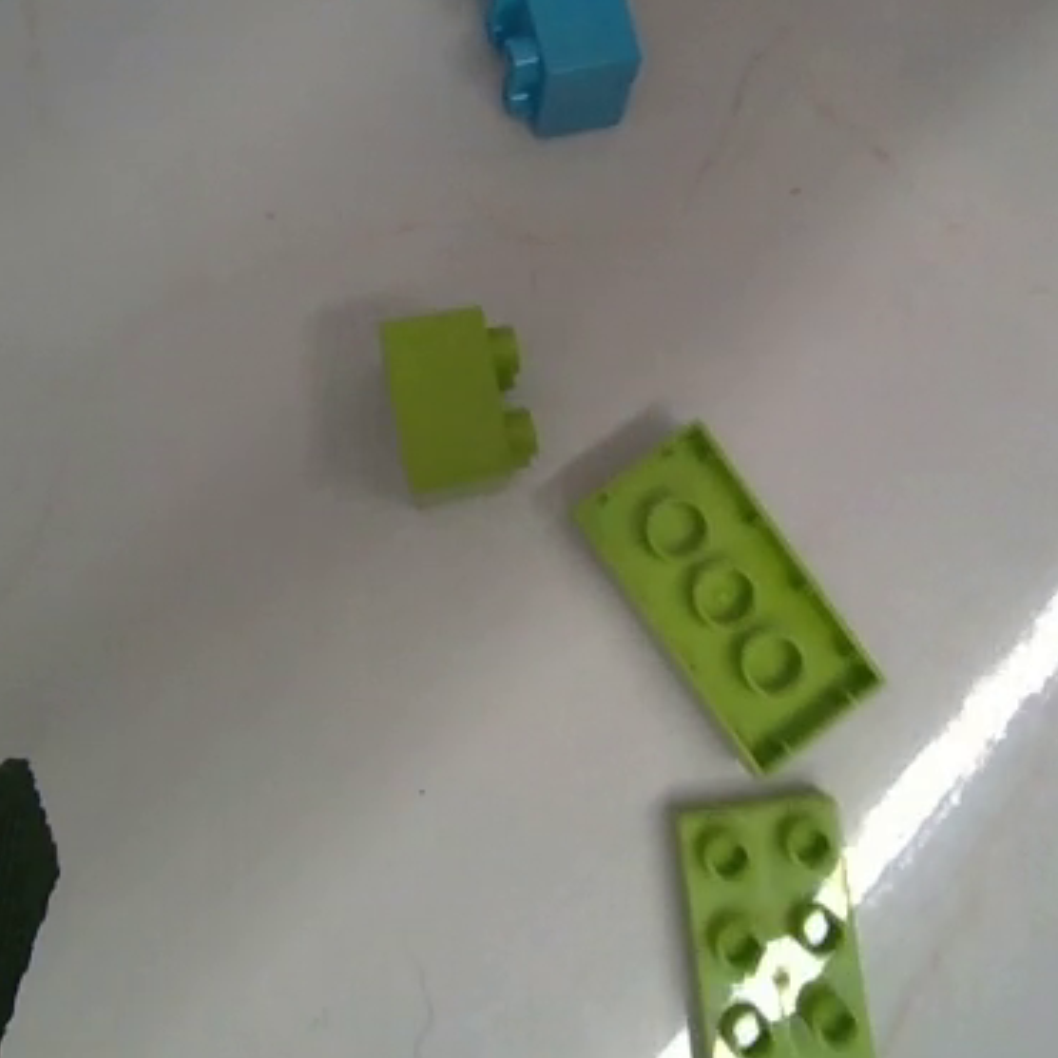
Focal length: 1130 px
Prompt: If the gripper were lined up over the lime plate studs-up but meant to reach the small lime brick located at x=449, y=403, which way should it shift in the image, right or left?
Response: Left

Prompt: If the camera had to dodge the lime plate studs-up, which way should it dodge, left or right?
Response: Left

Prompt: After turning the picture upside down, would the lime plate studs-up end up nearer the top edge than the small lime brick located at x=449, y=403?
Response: Yes

